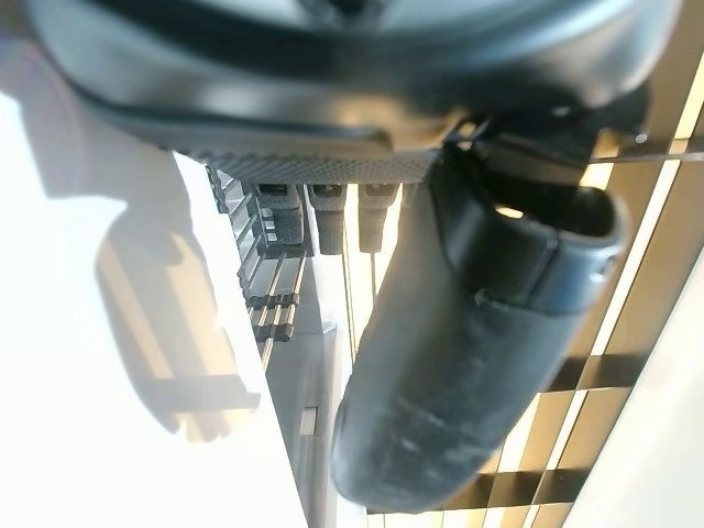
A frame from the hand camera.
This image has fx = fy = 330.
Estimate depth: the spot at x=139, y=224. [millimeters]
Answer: Roughly 76 mm from the viewpoint.
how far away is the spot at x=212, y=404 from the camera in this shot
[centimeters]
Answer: That's 10.6 cm.
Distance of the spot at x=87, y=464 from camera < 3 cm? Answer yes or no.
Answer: no
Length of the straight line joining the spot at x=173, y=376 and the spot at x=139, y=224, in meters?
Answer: Just about 0.041 m.
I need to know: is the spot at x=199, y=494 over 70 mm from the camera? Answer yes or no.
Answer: yes
